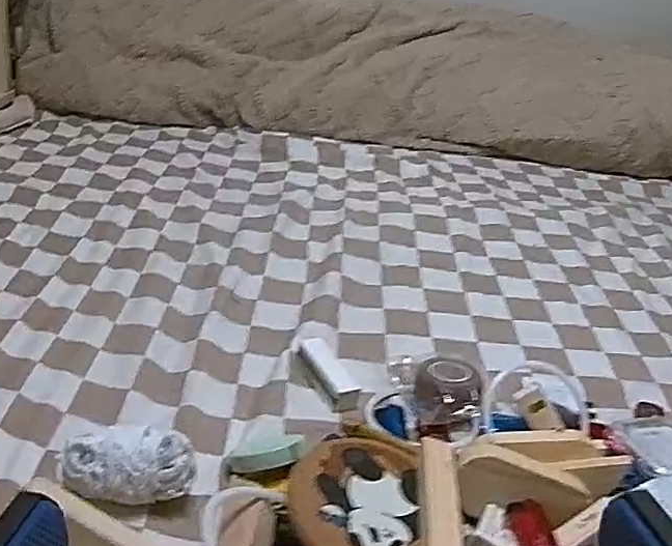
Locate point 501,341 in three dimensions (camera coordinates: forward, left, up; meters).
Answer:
(0.539, -0.144, -0.059)

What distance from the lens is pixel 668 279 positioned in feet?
2.204

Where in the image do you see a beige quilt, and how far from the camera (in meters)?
(437, 93), 0.958 meters

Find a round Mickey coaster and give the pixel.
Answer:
[359,508]

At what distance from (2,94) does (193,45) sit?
1.081 feet

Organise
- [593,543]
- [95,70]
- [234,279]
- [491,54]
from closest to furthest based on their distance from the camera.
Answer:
1. [593,543]
2. [234,279]
3. [95,70]
4. [491,54]

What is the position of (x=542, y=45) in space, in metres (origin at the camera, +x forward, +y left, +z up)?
(1.006, -0.354, 0.396)

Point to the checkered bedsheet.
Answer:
(85, 269)

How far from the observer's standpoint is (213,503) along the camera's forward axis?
297 mm

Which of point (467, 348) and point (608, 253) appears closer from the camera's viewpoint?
point (467, 348)

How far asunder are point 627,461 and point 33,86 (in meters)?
0.959

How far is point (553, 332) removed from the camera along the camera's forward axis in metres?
0.555

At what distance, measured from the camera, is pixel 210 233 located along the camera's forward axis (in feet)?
2.146

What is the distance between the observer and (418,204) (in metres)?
0.760

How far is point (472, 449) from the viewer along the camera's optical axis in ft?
1.143

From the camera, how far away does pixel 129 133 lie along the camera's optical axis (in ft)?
2.919

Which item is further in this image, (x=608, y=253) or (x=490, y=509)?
(x=608, y=253)

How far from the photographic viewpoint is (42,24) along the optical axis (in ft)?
3.014

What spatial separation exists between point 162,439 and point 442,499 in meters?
0.163

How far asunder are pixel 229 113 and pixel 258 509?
73.2 centimetres
